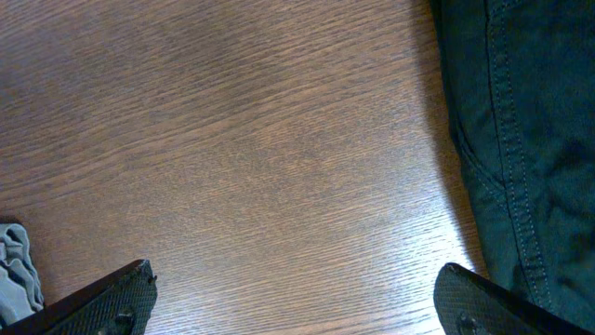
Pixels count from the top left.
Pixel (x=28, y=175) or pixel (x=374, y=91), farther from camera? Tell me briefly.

Pixel (x=28, y=175), I'd say.

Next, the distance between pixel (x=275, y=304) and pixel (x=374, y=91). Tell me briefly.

158 millimeters or so.

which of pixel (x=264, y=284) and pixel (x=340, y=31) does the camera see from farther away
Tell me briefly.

Pixel (x=264, y=284).

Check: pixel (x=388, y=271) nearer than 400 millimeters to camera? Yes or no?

Yes

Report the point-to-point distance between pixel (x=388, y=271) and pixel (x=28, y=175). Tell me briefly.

It's about 258 millimeters.

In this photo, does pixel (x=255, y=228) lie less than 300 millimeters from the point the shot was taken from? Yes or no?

Yes

